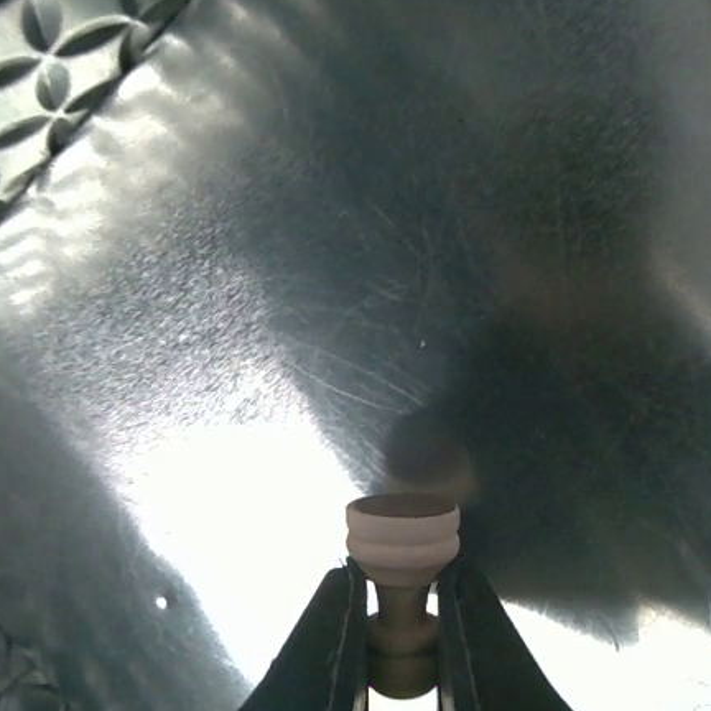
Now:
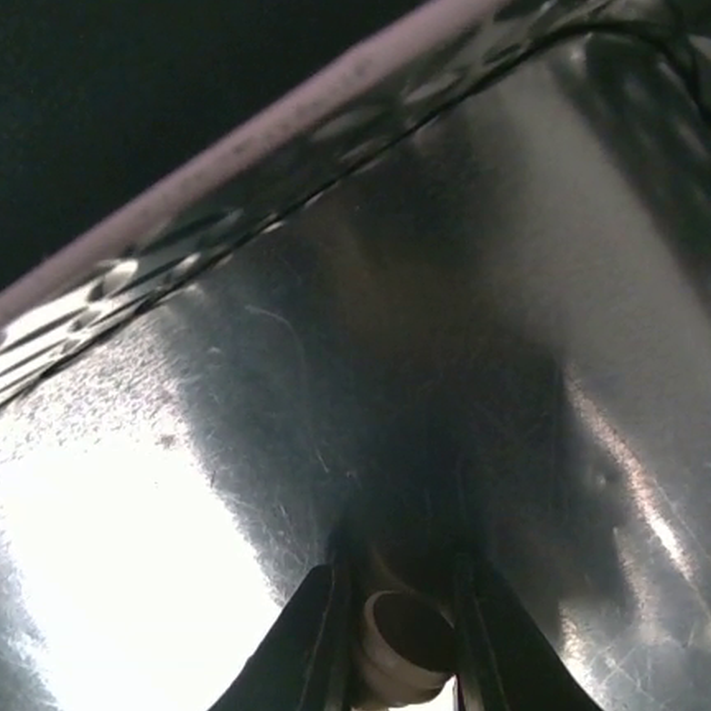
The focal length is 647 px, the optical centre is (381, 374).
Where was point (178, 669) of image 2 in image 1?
[209, 448]
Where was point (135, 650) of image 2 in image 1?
[169, 432]
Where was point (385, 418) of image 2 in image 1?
[372, 148]
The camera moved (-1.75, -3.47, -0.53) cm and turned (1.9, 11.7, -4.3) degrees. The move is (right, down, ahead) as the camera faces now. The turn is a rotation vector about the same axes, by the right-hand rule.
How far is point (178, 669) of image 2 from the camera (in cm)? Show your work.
Match in image 1: (209, 448)
Lens distortion: small
Without the rotation = (209, 448) rotated by (-1.9, -11.7, 4.3) degrees = (50, 457)
Shift in y = 457 - 669 = -212 px
Pixels from centre = 457 - 374 = 83 px
Depth = (focal length · move down - pixels from centre · move ahead) / shift = (647 · (-3.47) - 83 · (-0.53)) / (-212) = (-2245.09 - (-43.99)) / (-212) = -2201.1 / (-212) = 10.4 cm
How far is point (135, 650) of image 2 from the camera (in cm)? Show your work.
Match in image 1: (169, 432)
Lens distortion: small
Without the rotation = (169, 432) rotated by (-1.9, -11.7, 4.3) degrees = (4, 437)
Shift in y = 437 - 650 = -213 px
Pixels from centre = 437 - 374 = 63 px
Depth = (focal length · move down - pixels from centre · move ahead) / shift = (647 · (-3.47) - 63 · (-0.53)) / (-213) = (-2245.09 - (-33.39)) / (-213) = -2211.7 / (-213) = 10.4 cm
